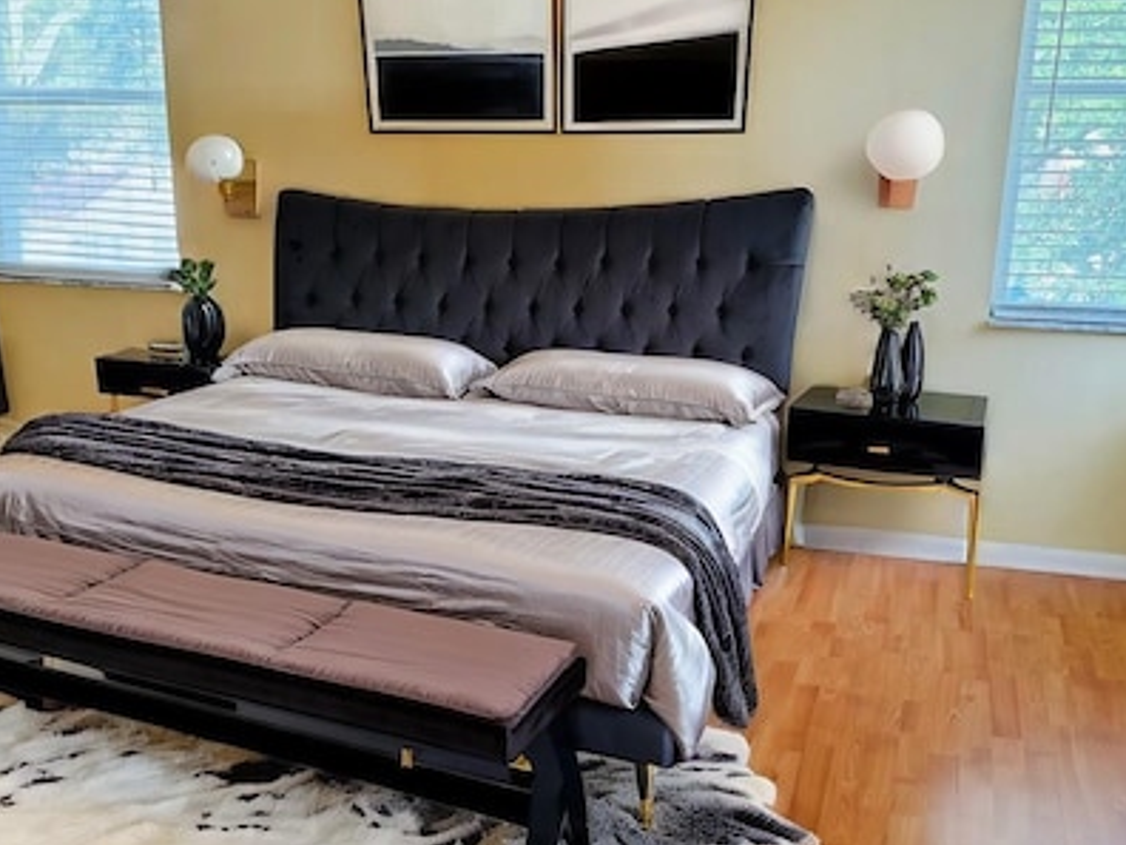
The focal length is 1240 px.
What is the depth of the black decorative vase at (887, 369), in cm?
377.5
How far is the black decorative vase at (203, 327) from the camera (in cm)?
452.3
